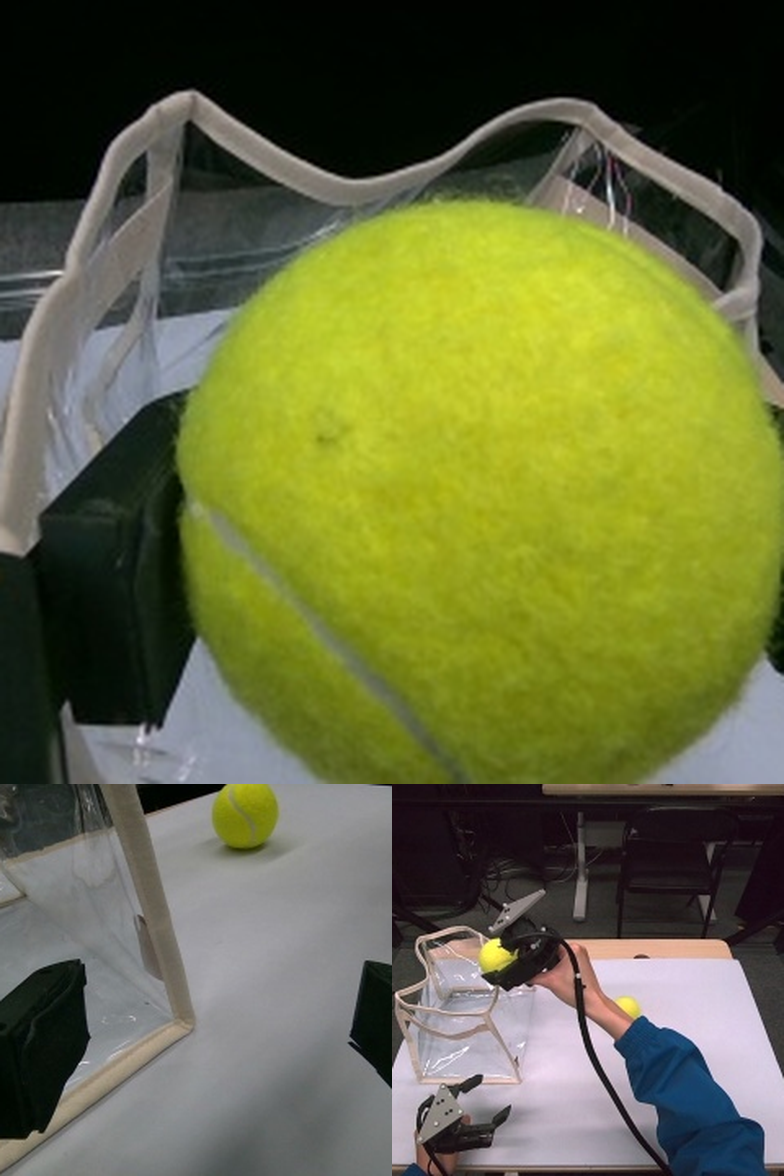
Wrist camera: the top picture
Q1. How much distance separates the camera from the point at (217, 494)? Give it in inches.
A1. 2.7 inches, roughly.

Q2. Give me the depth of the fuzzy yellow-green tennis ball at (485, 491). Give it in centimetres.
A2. Roughly 5.8 centimetres.

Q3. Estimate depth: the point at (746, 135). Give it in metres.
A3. It's roughly 1.329 metres from the lens.

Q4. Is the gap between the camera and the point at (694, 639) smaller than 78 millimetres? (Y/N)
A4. Y

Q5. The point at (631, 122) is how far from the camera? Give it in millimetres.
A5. That's 1411 millimetres.

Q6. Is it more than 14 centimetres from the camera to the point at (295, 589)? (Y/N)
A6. N

